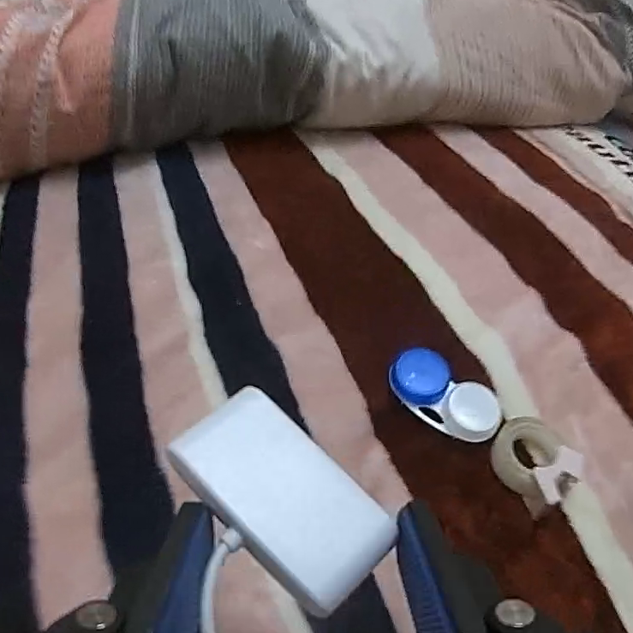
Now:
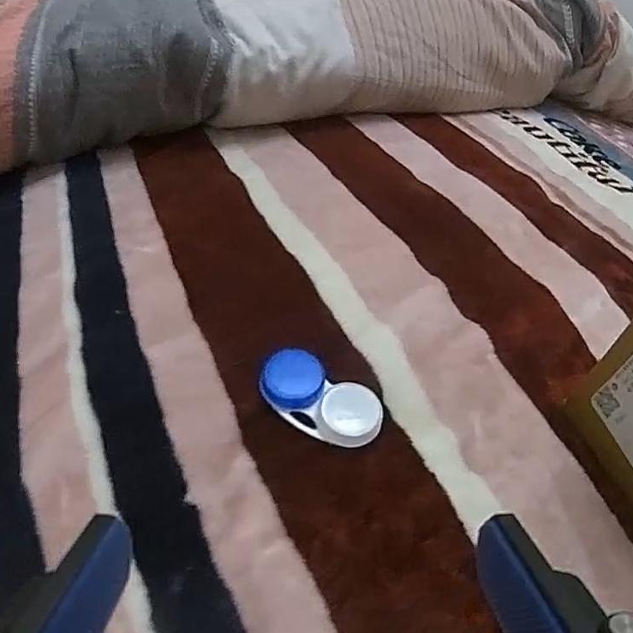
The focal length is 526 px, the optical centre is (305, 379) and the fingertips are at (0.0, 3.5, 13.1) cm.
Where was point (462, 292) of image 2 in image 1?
[555, 303]
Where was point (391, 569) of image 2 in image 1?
[511, 556]
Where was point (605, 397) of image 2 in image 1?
out of view
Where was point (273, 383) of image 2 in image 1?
[403, 379]
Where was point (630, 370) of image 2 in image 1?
out of view
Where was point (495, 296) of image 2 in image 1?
[583, 309]
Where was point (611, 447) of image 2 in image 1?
out of view
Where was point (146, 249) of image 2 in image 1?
[256, 243]
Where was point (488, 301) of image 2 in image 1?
[578, 312]
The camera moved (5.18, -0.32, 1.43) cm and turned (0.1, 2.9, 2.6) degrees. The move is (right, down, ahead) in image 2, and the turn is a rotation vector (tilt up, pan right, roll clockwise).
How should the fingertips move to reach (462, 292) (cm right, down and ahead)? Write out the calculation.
Match in image 1: (555, 303)
Lens distortion: too large to triangulate
Depth: about 32.4 cm
Right of the camera: about 10.1 cm
Down from the camera: about -5.6 cm
Offset = (right, down, depth) - fingertips = (10.1, -5.6, 32.4) - (0.0, 3.5, 13.1) = (10.1, -9.1, 19.3) cm
Is that point where the fingertips would close? no
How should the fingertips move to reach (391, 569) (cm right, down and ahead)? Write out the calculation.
Match in image 1: (511, 556)
Lens distortion: too large to triangulate
Depth: about 21.0 cm
Right of the camera: about 3.7 cm
Down from the camera: about 8.0 cm
Offset = (right, down, depth) - fingertips = (3.7, 8.0, 21.0) - (0.0, 3.5, 13.1) = (3.7, 4.5, 7.9) cm
Is that point where the fingertips would close? no
